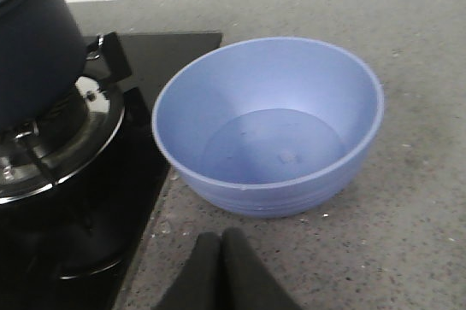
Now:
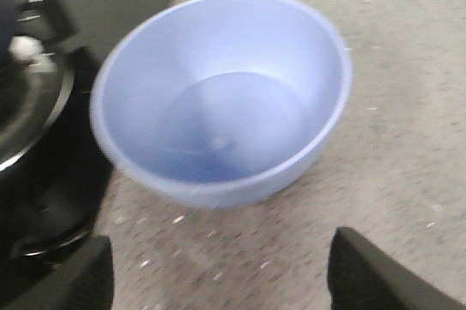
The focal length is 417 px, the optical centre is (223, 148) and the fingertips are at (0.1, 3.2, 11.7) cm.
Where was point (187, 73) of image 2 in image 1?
[231, 107]
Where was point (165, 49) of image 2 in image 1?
[213, 82]
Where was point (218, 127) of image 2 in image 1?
[259, 149]
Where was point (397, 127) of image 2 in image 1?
[430, 162]
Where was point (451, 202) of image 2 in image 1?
out of view
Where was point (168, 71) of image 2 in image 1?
[214, 103]
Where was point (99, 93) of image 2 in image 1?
[155, 111]
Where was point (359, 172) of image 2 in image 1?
[395, 200]
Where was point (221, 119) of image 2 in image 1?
[262, 144]
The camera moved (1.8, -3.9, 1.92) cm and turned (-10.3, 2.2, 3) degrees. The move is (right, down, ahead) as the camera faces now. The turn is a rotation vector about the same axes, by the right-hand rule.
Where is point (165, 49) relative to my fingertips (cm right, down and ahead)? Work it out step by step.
Match in image 1: (213, 82)
Lens distortion: small
With the camera's turn undone = (213, 82) rotated by (10.3, -2.2, -3) degrees = (190, 3)
Parallax in y = 3 - 49 = -46 px
Pixels from centre = 3 - 148 = -145 px
Depth = (focal length * move down - pixels from centre * move ahead) / parallax = (417 * (-3.9) - (-145) * 1.92) / (-46) = (-1626.3 - (-278.4)) / (-46) = -1347.9 / (-46) = 29.3 cm
Right of the camera = (x - centre x) * depth / focal length = (165 - 223) * 29.3 / 417 = -4.1 cm
Down from the camera = (y - centre y) * depth / focal length = (49 - 148) * 29.3 / 417 = -7.0 cm
From the fingertips = (right, down, depth) - fingertips = (-4.1, -7.0, 29.3) - (0.1, 3.2, 11.7) = (-4.2, -10.2, 17.6) cm
Would closing now pinch that exact spot? no
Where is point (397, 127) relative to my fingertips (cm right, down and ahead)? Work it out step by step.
Match in image 1: (430, 162)
Lens distortion: small
With the camera's turn undone = (430, 162) rotated by (10.3, -2.2, -3) degrees = (411, 77)
Parallax in y = 77 - 127 = -50 px
Pixels from centre = 77 - 148 = -71 px
Depth = (focal length * move down - pixels from centre * move ahead) / parallax = (417 * (-3.9) - (-71) * 1.92) / (-50) = (-1626.3 - (-136.32)) / (-50) = -1489.98 / (-50) = 29.8 cm
Right of the camera = (x - centre x) * depth / focal length = (397 - 223) * 29.8 / 417 = 12.4 cm
Down from the camera = (y - centre y) * depth / focal length = (127 - 148) * 29.8 / 417 = -1.5 cm
From the fingertips = (right, down, depth) - fingertips = (12.4, -1.5, 29.8) - (0.1, 3.2, 11.7) = (12.3, -4.7, 18.1) cm
Would closing now pinch that exact spot? no
